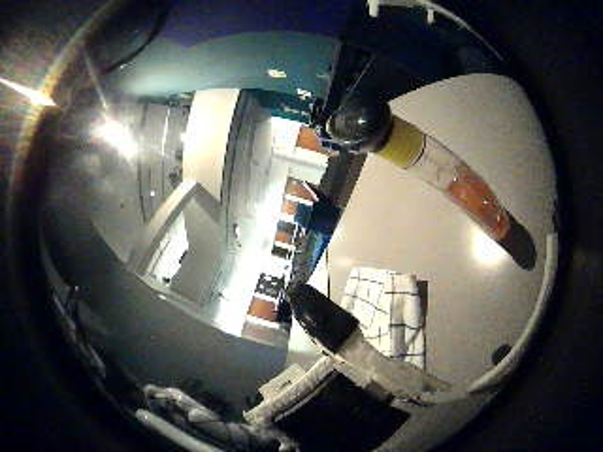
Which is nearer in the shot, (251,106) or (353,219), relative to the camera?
(353,219)

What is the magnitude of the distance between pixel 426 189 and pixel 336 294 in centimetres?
48.9

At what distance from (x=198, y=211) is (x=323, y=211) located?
146.78 inches

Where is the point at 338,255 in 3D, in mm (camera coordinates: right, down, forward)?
(183, 156, 666)

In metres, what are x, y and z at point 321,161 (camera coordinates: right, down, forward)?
(0.829, -2.424, 5.308)

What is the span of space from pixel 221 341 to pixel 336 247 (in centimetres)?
215.5

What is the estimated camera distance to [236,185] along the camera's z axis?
4.052m

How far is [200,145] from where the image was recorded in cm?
303.5

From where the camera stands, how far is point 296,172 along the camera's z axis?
5560 millimetres

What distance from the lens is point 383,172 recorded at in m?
0.427

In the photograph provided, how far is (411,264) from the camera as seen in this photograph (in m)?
0.228

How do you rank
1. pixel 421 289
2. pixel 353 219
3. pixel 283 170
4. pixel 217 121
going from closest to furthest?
pixel 421 289 < pixel 353 219 < pixel 217 121 < pixel 283 170

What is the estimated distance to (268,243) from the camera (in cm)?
641.7

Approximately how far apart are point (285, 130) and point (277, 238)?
4.491m

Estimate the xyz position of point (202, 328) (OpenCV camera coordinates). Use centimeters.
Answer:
(-141.5, 154.0, 148.9)

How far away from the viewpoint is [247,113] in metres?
3.171

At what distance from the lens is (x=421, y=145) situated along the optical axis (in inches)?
2.58

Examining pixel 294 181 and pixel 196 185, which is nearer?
pixel 196 185

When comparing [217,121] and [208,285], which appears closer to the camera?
[217,121]

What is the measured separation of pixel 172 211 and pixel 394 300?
414.7cm

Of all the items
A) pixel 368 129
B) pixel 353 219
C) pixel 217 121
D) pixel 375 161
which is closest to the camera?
pixel 368 129

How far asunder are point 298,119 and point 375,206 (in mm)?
4957

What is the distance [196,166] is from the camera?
328.6 centimetres
